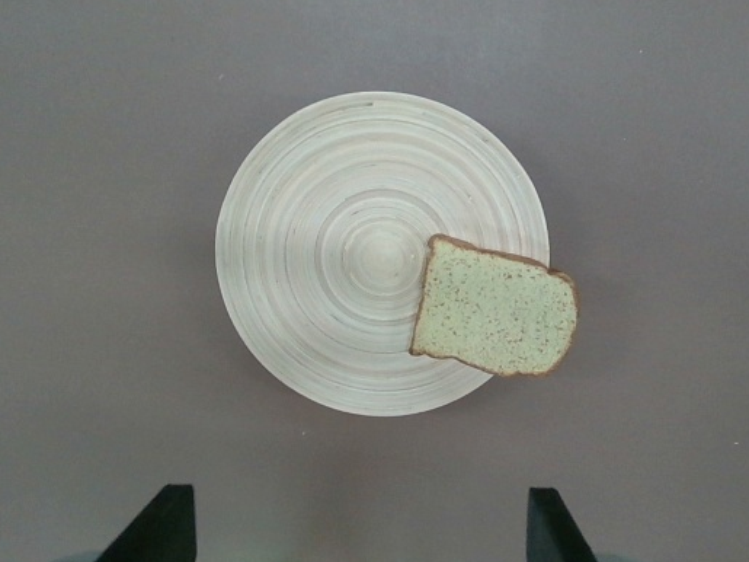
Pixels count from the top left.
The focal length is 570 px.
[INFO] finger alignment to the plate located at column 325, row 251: 62 mm to the left; 61 mm up
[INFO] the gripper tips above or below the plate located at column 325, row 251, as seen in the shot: below
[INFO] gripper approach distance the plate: 379 mm
